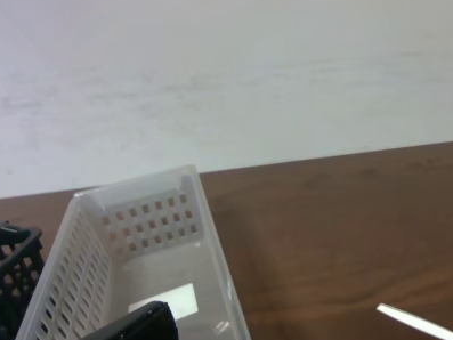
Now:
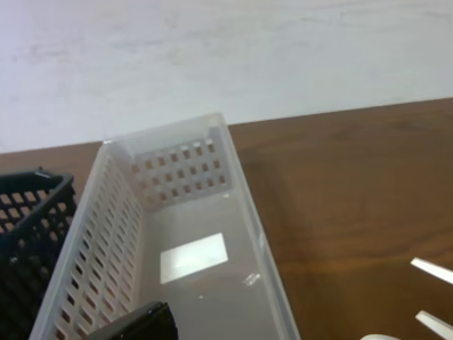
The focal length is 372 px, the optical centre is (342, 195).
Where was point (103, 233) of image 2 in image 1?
[70, 288]
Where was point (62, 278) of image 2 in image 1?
[27, 336]
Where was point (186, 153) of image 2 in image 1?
[158, 204]
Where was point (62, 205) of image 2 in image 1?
[27, 260]
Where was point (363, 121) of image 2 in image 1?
[332, 169]
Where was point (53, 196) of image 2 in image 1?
[19, 251]
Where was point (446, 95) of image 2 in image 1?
[410, 144]
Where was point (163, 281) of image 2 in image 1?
hidden
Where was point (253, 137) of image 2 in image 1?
[225, 185]
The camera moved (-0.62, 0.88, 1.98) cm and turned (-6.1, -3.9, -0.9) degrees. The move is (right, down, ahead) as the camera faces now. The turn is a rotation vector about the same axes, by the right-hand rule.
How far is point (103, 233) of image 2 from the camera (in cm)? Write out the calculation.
Match in image 1: (70, 288)
Lens distortion: small
Without the rotation = (70, 288) rotated by (6.1, 3.9, 0.9) degrees = (111, 240)
Disparity in x = 111 - 103 = 8 px, too small to triangulate
Depth ≈ 29.7 cm
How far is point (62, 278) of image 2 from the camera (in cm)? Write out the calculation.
Match in image 1: (27, 336)
Lens distortion: small
Without the rotation = (27, 336) rotated by (6.1, 3.9, 0.9) degrees = (75, 282)
Disparity in x = 75 - 62 = 13 px
Pixels from centre = 75 - 342 = -267 px
Depth = (focal length · move right - pixels from centre · move ahead) / disparity = (372 · (-0.62) - (-267) · 1.98) / 13 = (-230.64 - (-528.66)) / 13 = 298.02 / 13 = 22.9 cm
